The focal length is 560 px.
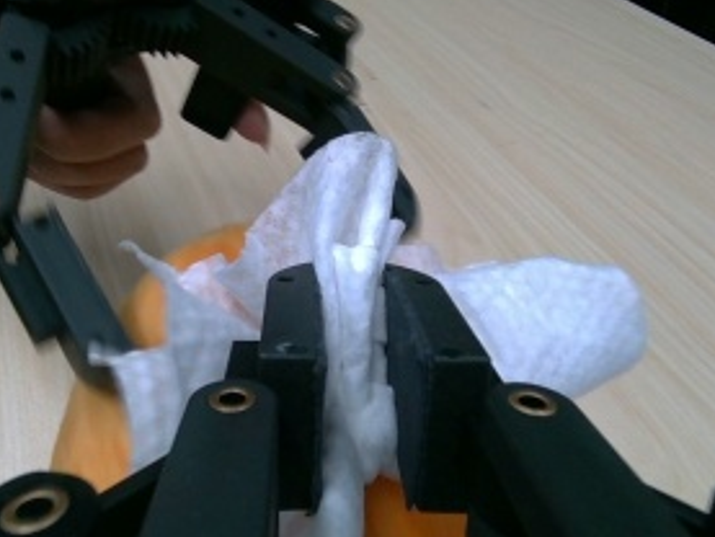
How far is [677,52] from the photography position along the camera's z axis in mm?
493

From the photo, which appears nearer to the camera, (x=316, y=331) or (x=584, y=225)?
(x=316, y=331)

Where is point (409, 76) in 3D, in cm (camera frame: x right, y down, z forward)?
(3.6, -13.9, 41.3)

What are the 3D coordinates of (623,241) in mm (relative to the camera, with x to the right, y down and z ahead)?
(138, -14, 312)

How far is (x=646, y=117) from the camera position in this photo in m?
0.411

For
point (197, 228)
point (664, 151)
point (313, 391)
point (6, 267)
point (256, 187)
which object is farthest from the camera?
point (664, 151)

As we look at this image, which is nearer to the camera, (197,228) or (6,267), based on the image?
(6,267)

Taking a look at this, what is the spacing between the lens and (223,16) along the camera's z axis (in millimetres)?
144

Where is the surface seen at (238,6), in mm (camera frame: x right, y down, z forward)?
(-32, -71, 150)

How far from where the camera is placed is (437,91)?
1.319ft

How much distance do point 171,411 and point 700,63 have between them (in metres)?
0.534

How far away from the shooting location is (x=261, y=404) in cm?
6.6

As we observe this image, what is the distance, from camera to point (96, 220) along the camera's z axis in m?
0.273

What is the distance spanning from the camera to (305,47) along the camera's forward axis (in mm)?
156

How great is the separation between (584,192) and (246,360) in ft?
0.984

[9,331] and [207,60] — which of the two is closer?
[207,60]

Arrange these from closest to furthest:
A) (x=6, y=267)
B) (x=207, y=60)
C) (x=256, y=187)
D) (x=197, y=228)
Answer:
(x=6, y=267) → (x=207, y=60) → (x=197, y=228) → (x=256, y=187)

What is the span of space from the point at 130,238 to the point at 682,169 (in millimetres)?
332

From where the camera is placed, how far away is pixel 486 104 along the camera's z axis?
0.397 m

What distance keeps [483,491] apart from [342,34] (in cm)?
14.1

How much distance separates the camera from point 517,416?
0.216ft

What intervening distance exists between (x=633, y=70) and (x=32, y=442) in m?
0.479

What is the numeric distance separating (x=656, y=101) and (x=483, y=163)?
0.172m
